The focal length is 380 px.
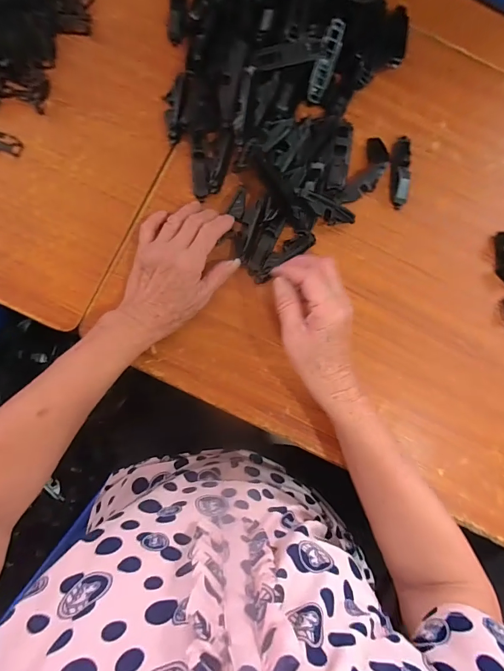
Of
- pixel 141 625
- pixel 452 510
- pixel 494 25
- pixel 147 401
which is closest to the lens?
pixel 141 625

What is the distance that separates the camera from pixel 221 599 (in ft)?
0.76

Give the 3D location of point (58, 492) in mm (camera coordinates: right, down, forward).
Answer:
(-355, 288, 692)

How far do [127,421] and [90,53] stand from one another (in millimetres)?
566

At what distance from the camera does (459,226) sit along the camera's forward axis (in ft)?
1.42

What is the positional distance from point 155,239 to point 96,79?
0.21 meters

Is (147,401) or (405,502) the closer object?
(405,502)

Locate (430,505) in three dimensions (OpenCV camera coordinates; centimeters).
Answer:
(16.1, 15.4, 34.0)

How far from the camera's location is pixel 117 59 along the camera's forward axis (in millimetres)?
434

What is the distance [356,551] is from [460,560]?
166mm

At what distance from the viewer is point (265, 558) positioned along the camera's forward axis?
0.27m

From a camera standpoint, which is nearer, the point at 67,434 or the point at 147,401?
the point at 67,434

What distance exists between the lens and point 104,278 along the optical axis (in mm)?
412

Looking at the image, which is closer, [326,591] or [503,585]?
[326,591]

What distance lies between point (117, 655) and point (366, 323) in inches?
13.76

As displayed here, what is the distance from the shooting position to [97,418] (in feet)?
2.34

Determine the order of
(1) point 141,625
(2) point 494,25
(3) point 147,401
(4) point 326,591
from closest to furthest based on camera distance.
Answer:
(1) point 141,625
(4) point 326,591
(2) point 494,25
(3) point 147,401

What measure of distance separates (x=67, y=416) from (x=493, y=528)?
45.5 cm

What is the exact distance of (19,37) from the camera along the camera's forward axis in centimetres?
42.3

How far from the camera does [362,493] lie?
0.37m

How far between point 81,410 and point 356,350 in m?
0.29

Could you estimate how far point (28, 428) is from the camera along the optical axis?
0.30m

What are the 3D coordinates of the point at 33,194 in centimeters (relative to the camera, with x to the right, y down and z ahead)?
(-24.3, -15.7, 42.0)
